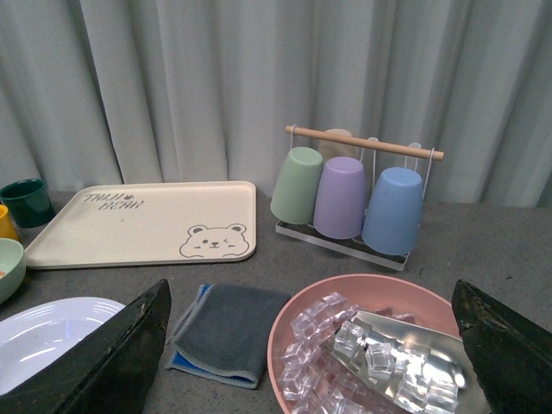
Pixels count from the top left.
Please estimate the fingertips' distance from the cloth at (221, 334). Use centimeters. Looks like 35.0 centimeters.
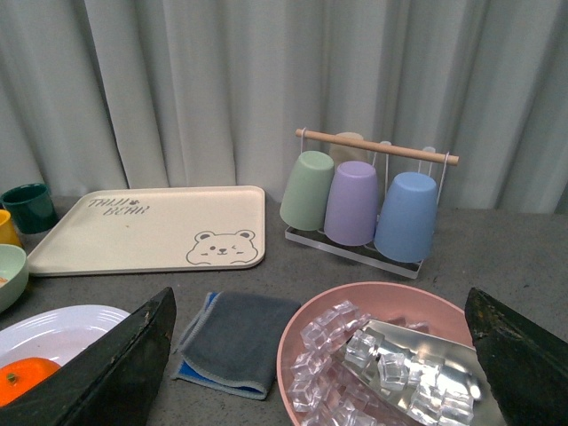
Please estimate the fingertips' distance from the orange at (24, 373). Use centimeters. Looks like 36.8 centimeters.
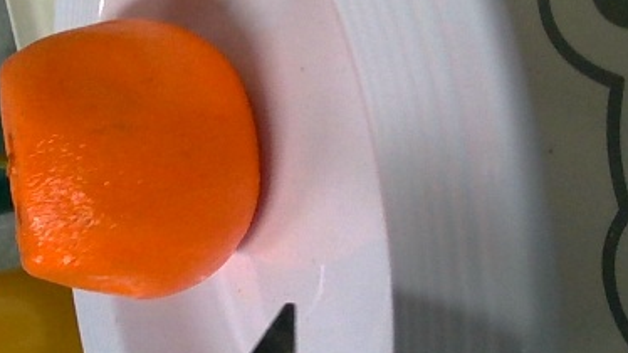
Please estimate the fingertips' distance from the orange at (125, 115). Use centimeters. Looks like 7.7 centimeters.
